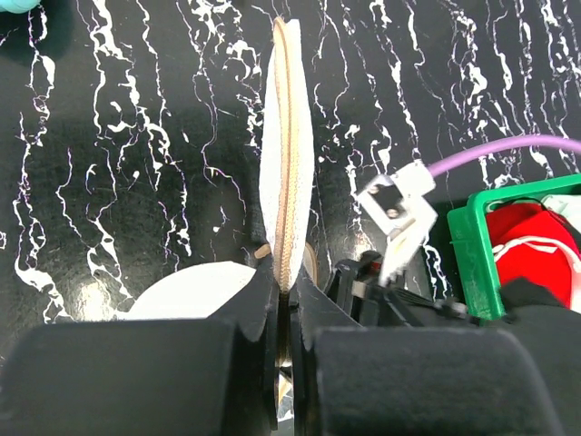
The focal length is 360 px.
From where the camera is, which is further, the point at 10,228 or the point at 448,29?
the point at 448,29

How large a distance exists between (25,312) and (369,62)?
0.432 meters

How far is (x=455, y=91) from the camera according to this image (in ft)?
1.489

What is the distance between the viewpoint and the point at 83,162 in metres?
0.319

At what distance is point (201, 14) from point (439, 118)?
0.993ft

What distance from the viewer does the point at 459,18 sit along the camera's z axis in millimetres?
470

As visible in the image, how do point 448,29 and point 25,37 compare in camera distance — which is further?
point 448,29

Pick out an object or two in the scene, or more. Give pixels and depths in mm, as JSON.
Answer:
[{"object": "thin white strap", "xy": [545, 243], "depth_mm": 373}, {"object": "red cloth", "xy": [522, 228], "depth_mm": 395}]

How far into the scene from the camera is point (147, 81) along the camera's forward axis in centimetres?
34.4

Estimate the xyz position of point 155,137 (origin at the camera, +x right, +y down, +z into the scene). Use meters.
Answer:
(-0.132, -0.081, 0.340)

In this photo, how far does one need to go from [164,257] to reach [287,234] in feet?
0.835

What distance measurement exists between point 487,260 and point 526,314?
247mm

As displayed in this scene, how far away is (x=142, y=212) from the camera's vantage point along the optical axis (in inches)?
12.97

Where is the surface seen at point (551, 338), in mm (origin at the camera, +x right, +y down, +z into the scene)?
(98, 44, 133)

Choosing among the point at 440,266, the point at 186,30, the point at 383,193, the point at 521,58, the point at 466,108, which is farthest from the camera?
the point at 521,58

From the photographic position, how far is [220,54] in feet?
1.209

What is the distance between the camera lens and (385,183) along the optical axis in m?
0.226

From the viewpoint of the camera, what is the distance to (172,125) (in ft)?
1.135
